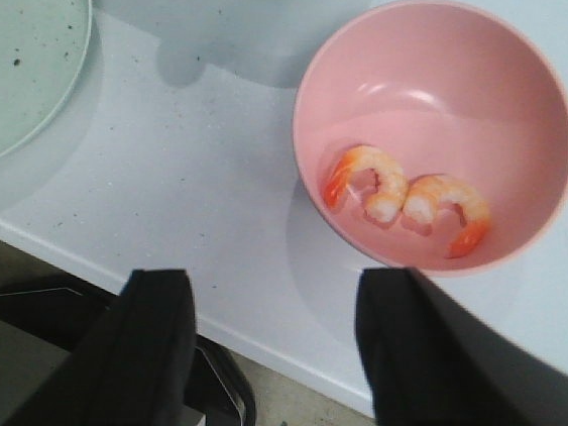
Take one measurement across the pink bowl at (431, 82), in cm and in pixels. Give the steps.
Real size ≈ 13.2 cm
Edges: (409, 1), (456, 269)
Size in pixels = √((456 - 409)² + (269 - 1)²) = 272 px
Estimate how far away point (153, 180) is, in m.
0.283
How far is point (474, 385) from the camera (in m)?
0.073
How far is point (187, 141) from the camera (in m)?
0.289
